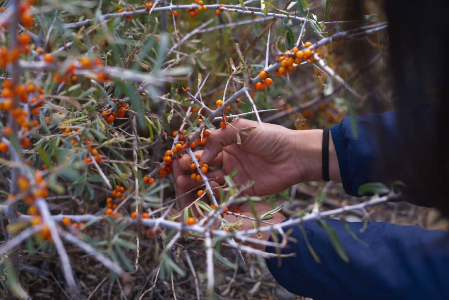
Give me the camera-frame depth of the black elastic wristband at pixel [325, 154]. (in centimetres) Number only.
54.8
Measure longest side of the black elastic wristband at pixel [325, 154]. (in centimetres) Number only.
5.7
